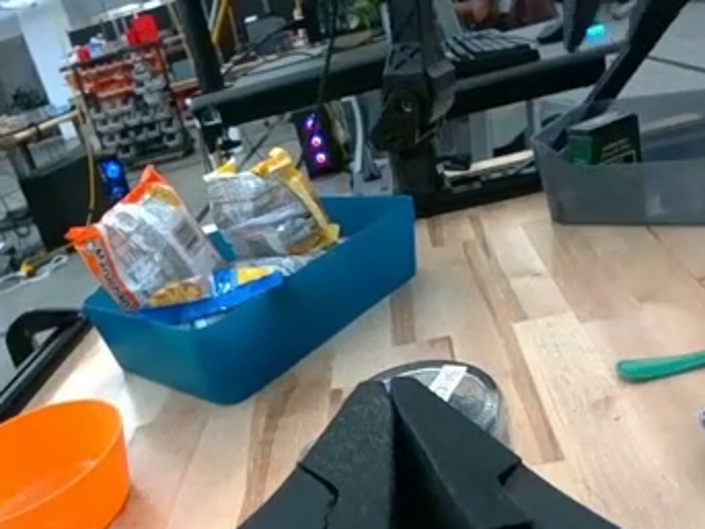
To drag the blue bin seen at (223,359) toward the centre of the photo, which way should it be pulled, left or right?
right

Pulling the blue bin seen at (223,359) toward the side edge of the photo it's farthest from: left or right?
right

